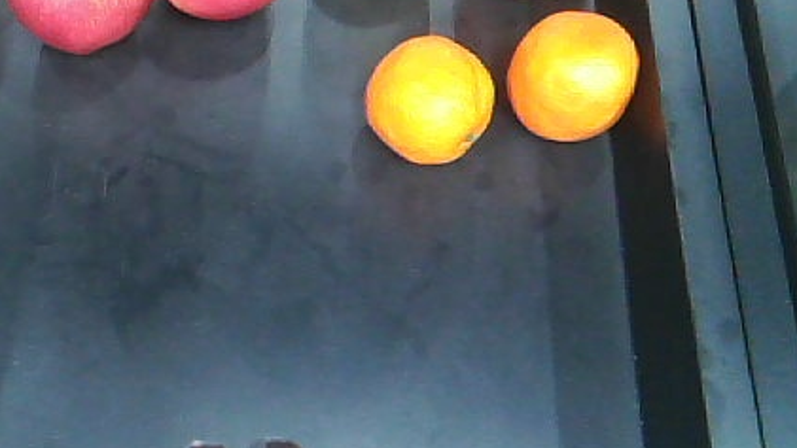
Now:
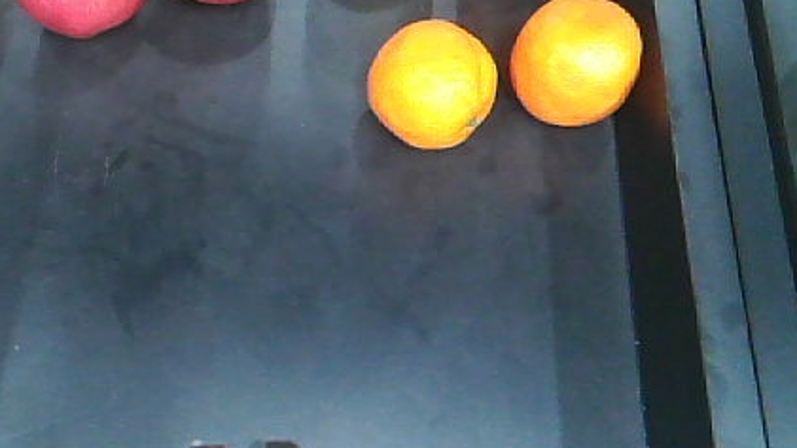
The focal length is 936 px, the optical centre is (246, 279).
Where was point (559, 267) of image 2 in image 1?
[557, 282]
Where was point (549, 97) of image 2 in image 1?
[546, 112]
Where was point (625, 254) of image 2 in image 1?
[623, 268]
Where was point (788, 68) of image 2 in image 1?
[784, 84]
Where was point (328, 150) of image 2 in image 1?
[326, 165]
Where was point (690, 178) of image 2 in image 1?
[686, 194]
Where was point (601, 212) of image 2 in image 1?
[598, 227]
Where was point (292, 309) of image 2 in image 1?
[291, 323]
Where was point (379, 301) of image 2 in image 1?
[378, 316]
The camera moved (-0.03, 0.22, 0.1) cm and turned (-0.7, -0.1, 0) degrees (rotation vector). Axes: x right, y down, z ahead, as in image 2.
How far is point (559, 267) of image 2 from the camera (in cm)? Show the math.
In image 1: (557, 282)
Lens distortion: small
Corrected for the turn = (557, 282) rotated by (0.7, 0.1, 0) degrees = (559, 271)
Shift in y = 271 - 267 = 4 px, too small to triangulate
Depth ≈ 54.7 cm
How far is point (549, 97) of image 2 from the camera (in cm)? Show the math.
In image 1: (546, 112)
Lens distortion: small
Corrected for the turn = (546, 112) rotated by (0.7, 0.1, 0) degrees = (548, 100)
Shift in y = 100 - 97 = 3 px, too small to triangulate
Depth ≈ 55.0 cm
